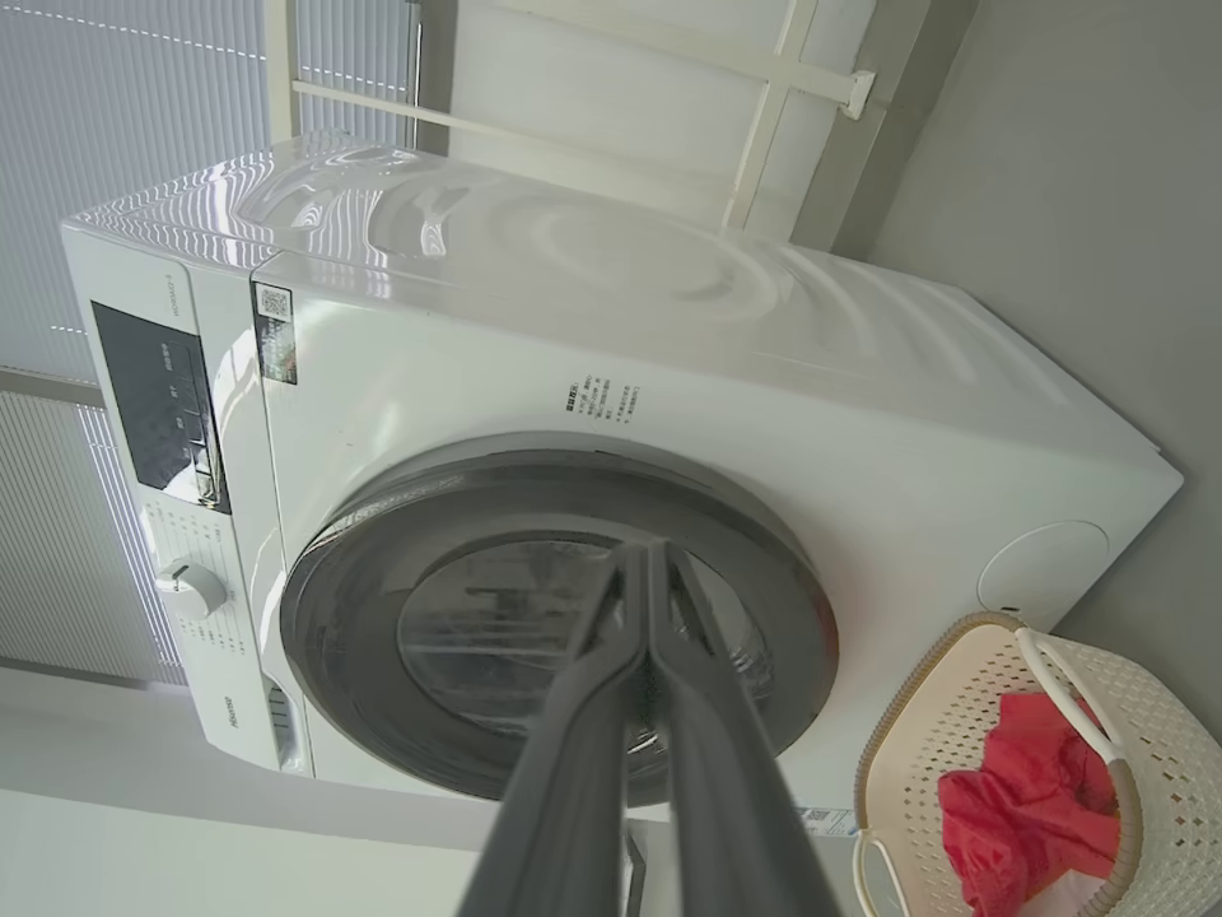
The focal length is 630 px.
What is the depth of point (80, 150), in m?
1.119
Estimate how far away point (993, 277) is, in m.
0.774
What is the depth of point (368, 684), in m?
0.562
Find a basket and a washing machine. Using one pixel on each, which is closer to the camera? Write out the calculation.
Basket: pixel (1190, 813), depth ≈ 32.9 cm
Washing machine: pixel (466, 377), depth ≈ 41.9 cm
Depths: 32.9 < 41.9
Closer to the camera: basket
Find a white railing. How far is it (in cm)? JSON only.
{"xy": [777, 65], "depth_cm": 102.1}
